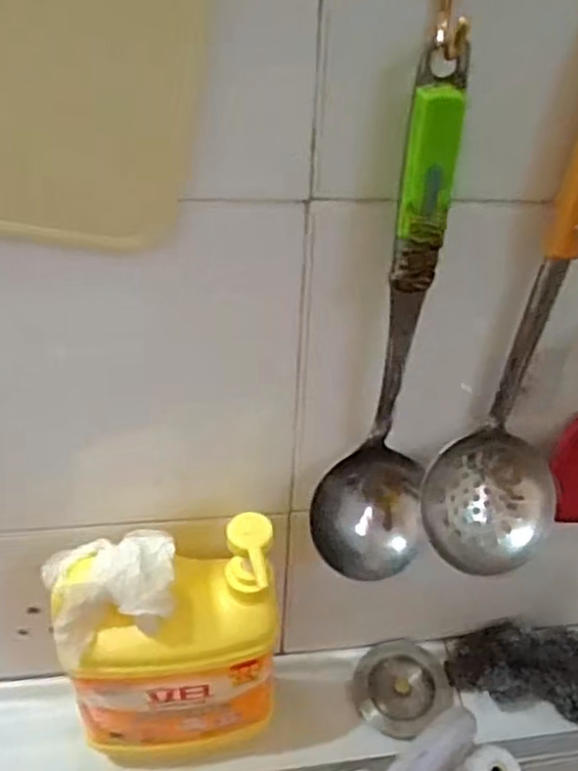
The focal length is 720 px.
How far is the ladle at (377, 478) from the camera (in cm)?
40.5
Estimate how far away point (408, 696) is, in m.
0.625
